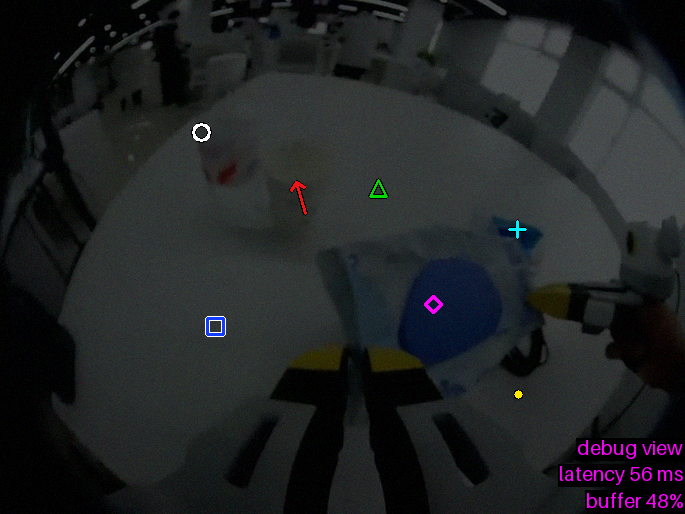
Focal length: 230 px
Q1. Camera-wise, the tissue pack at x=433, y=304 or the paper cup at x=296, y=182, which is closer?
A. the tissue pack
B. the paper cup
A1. A.

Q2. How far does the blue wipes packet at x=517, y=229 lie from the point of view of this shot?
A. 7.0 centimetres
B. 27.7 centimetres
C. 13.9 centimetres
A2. B.

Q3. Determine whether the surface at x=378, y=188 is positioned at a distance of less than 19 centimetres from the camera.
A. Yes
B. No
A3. B.

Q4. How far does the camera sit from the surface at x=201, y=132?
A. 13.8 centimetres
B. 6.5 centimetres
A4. A.

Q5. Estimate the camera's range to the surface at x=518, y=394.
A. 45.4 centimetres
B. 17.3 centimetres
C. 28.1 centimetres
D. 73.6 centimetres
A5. B.

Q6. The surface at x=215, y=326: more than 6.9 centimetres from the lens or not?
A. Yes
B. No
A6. A.

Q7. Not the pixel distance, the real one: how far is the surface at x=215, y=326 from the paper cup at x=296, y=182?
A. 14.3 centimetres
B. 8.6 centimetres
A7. A.

